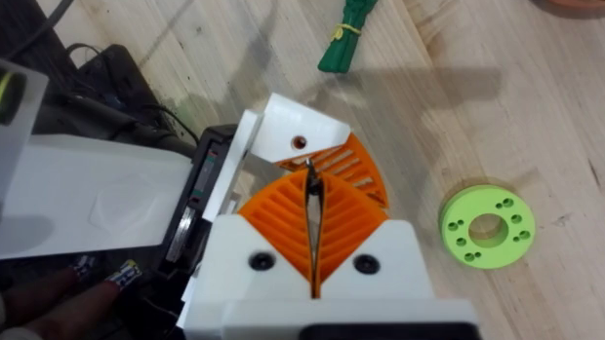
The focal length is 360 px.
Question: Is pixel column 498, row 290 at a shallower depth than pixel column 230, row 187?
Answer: no

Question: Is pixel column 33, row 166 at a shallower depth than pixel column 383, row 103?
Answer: yes

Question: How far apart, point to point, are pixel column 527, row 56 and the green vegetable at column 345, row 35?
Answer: Straight line: 17.1 centimetres.

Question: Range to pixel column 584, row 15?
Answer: I'd say 31.7 centimetres.

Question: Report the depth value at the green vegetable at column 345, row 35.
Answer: Approximately 33.9 centimetres.

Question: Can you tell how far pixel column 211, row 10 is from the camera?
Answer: Around 37.6 centimetres.

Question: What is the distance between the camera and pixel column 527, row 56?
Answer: Approximately 33.1 centimetres.

